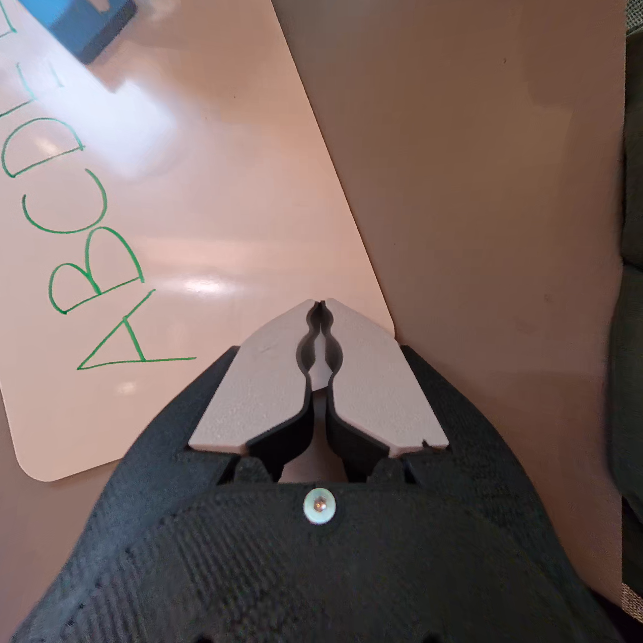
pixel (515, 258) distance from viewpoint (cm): 14.1
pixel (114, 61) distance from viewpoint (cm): 16.9
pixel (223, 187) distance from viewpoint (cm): 15.8
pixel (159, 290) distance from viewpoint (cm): 15.8
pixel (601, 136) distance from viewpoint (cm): 14.0
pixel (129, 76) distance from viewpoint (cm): 16.8
